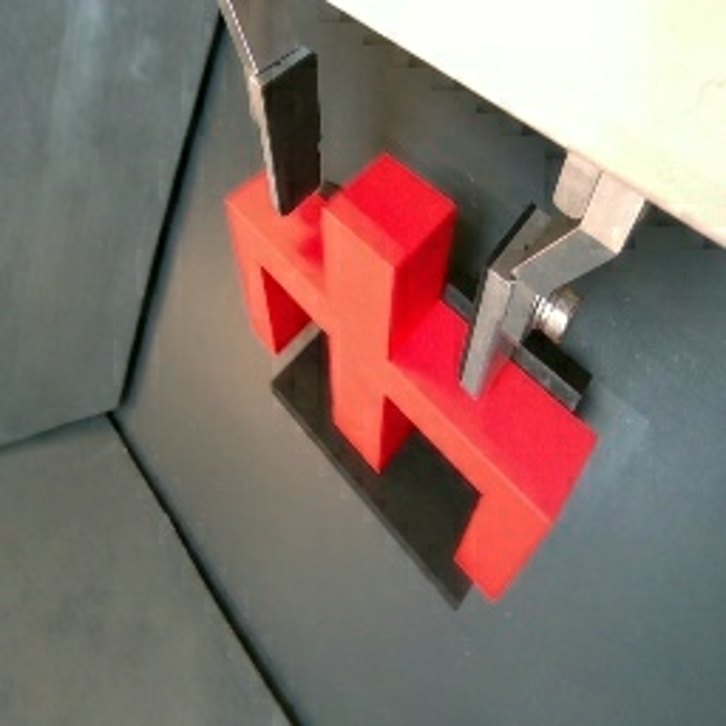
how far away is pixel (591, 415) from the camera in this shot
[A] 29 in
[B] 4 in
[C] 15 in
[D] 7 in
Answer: D
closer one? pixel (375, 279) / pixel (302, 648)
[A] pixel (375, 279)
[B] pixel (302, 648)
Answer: A
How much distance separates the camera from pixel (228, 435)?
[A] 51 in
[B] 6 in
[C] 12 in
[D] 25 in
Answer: C
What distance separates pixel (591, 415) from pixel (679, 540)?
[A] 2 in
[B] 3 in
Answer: A
